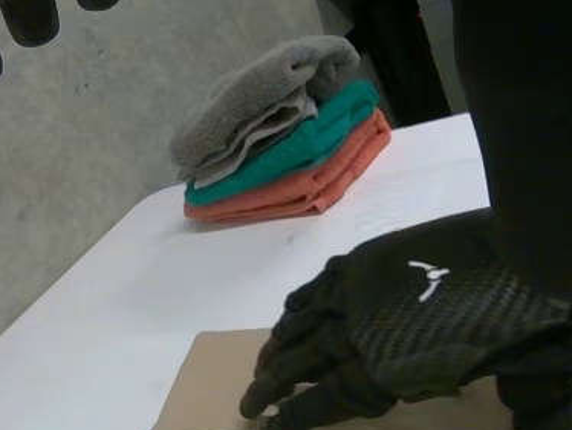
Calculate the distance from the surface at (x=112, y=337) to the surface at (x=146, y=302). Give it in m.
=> 0.057
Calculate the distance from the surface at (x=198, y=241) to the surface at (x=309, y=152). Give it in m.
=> 0.187
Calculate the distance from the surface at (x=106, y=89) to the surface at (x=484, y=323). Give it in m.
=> 0.852
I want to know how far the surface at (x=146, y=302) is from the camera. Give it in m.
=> 0.644
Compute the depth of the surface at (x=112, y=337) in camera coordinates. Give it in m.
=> 0.604
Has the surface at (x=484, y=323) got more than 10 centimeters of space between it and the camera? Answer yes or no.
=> yes
